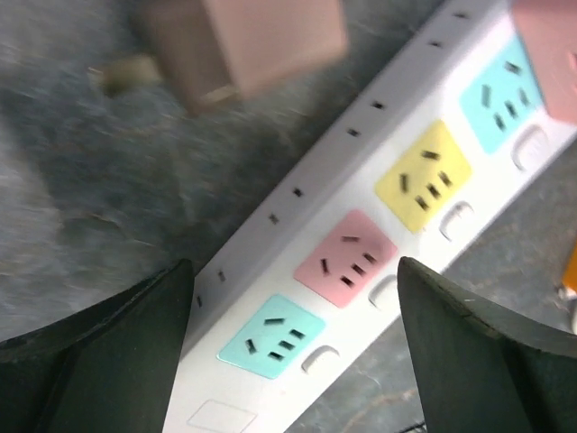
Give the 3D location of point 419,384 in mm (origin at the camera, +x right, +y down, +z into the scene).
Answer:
(41, 53, 121)

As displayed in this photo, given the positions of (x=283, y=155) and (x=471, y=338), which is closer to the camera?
(x=471, y=338)

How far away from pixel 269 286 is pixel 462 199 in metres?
0.083

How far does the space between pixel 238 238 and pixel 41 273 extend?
0.228 feet

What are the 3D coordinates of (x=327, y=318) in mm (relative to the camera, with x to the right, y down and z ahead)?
(15, 40, 153)

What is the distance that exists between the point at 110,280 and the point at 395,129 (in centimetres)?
11.7

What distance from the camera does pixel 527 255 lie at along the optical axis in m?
0.249

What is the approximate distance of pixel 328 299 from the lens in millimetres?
149

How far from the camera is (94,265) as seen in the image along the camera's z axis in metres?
0.143

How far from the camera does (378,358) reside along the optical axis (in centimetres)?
23.7

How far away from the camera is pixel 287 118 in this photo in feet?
0.474

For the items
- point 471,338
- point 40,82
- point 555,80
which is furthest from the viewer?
point 555,80

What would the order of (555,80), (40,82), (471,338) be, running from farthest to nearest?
(555,80) → (40,82) → (471,338)

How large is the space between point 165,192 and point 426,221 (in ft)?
0.324

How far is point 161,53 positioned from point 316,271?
8.7 centimetres

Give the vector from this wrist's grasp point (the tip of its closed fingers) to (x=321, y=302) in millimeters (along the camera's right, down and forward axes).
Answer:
(10, 14, -1)

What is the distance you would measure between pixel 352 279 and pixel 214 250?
5.6cm

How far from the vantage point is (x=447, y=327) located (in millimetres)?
97

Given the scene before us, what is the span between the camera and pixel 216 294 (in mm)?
140

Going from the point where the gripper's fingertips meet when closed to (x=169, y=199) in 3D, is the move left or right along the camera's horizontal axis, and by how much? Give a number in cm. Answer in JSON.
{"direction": "left", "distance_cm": 4.5}

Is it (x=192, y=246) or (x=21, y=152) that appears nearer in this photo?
(x=21, y=152)

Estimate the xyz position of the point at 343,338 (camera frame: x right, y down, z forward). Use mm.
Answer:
(23, 51, 161)

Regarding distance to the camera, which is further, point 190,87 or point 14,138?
point 14,138

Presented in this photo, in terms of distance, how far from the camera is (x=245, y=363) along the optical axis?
0.483 ft

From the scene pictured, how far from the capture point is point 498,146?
0.484 ft

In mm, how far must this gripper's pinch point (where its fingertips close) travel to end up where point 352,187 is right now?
39

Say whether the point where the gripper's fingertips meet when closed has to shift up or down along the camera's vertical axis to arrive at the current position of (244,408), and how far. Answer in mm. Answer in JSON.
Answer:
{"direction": "down", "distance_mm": 58}
